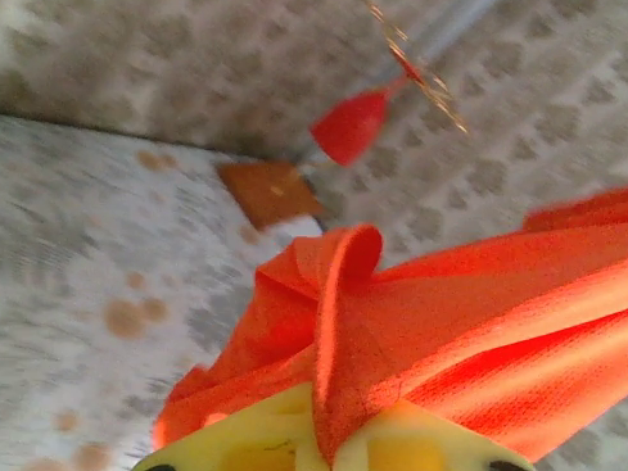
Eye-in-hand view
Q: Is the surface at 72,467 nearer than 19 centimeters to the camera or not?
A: nope
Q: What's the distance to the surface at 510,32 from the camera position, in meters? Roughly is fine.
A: 0.81 meters
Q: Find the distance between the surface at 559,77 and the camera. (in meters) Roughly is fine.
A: 0.77 meters
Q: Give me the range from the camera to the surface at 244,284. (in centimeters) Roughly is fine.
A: 69 centimeters
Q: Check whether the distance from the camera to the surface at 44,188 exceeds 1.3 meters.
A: nope
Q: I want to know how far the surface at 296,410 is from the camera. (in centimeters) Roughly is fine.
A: 8 centimeters
